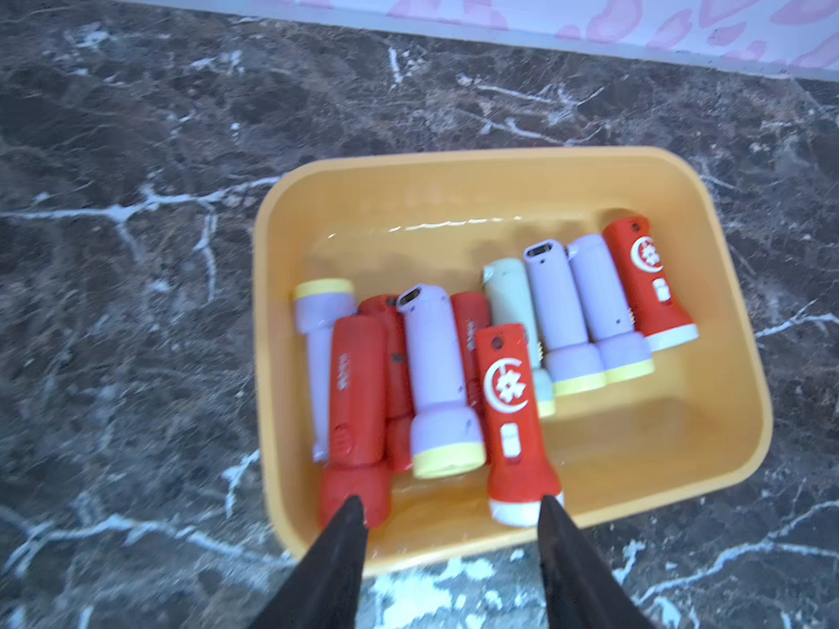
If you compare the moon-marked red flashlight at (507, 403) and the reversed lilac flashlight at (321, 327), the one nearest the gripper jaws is the moon-marked red flashlight.
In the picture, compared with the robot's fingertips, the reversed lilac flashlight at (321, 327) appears higher.
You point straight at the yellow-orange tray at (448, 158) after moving 0.00 m left and 0.07 m up.
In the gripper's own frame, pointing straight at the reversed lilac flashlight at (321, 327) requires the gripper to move down.
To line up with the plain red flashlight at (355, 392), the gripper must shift left.
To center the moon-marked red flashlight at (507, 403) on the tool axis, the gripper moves 0.04 m right and 0.07 m down.
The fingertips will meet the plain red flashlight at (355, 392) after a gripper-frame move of 0.06 m left, 0.06 m down and 0.11 m forward.
